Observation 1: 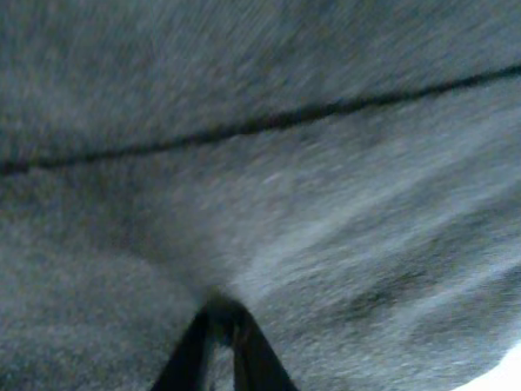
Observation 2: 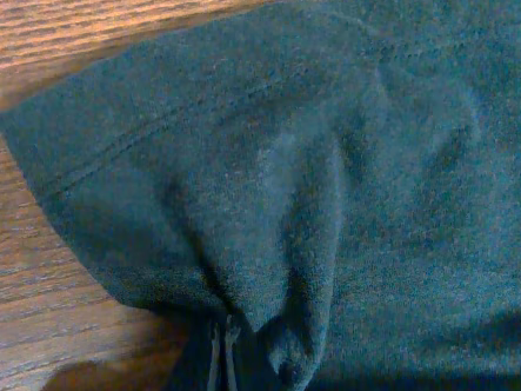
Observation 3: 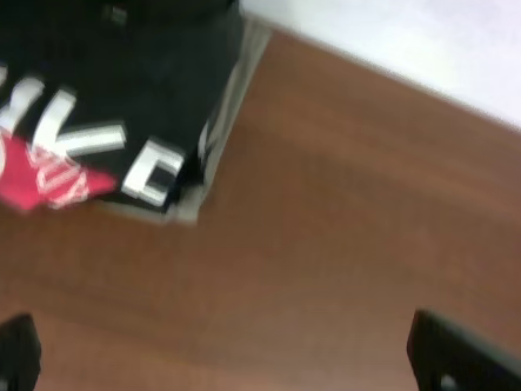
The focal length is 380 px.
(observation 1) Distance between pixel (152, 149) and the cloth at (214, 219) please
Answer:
2.1 cm
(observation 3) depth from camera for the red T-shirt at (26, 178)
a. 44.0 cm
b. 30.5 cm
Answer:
b
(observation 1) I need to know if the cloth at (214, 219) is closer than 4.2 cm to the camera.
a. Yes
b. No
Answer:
b
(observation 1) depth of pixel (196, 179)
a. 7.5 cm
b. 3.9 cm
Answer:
a
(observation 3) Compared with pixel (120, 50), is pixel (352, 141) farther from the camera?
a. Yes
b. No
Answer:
a
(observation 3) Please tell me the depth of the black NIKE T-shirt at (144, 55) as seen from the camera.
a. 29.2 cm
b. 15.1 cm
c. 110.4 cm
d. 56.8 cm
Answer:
a
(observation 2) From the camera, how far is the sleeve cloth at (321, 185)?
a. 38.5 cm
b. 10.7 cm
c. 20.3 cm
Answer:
b
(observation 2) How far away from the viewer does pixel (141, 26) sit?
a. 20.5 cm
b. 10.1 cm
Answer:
b
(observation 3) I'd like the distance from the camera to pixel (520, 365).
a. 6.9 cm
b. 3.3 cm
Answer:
a
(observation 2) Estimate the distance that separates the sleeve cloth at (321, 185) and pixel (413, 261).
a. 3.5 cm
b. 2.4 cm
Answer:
a
